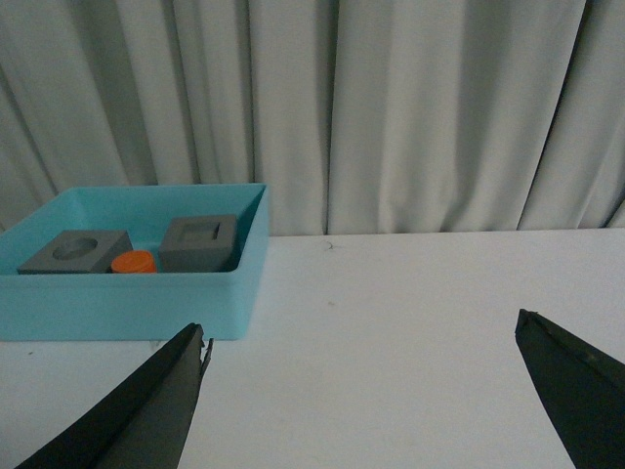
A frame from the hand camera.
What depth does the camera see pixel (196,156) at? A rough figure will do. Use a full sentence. From the look of it, pixel (196,156) is 60 cm from the camera.
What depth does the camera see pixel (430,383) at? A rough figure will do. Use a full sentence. From the look of it, pixel (430,383) is 40 cm from the camera.
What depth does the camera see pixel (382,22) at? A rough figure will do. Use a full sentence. From the look of it, pixel (382,22) is 47 cm from the camera.
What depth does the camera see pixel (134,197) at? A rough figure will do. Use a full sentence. From the look of it, pixel (134,197) is 61 cm from the camera.
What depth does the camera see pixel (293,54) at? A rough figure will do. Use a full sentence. From the look of it, pixel (293,54) is 51 cm from the camera.
